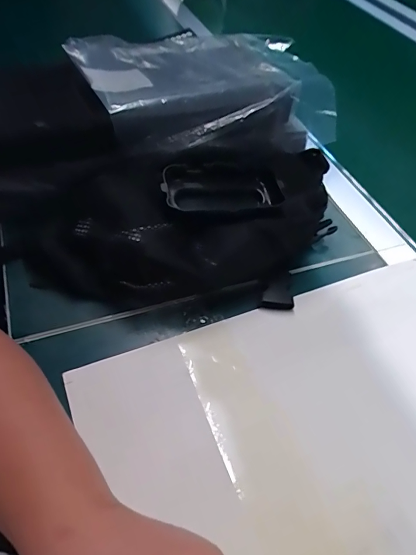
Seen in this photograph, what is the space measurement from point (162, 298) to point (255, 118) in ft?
0.70

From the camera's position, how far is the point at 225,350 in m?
0.33

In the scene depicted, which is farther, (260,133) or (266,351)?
(260,133)

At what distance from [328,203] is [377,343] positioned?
158 millimetres

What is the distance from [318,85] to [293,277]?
212 millimetres

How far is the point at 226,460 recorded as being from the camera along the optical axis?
0.28m

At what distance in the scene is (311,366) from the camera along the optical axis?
32.7 cm

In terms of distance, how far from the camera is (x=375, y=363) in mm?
324

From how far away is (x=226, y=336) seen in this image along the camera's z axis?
340 millimetres

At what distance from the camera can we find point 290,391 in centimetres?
31.6

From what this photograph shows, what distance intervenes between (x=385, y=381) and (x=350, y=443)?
5.7 cm

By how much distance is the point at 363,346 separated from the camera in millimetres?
332

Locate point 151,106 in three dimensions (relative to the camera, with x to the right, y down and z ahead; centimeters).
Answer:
(-5.1, -15.4, 37.0)

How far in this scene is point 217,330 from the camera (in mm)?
342

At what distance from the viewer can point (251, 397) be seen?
312 mm

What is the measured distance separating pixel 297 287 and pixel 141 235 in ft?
0.49

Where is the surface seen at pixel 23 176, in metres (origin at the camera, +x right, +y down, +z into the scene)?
(-0.174, -0.095, 0.388)

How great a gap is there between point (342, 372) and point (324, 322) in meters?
0.04

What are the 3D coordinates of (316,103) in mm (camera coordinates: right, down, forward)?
(118, -188, 442)

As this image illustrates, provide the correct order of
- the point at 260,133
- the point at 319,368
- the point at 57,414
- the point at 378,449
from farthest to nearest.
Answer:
the point at 260,133, the point at 319,368, the point at 378,449, the point at 57,414

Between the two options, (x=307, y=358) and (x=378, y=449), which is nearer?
(x=378, y=449)

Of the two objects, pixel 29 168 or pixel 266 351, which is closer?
pixel 266 351

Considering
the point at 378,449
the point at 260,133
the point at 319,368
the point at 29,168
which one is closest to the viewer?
the point at 378,449
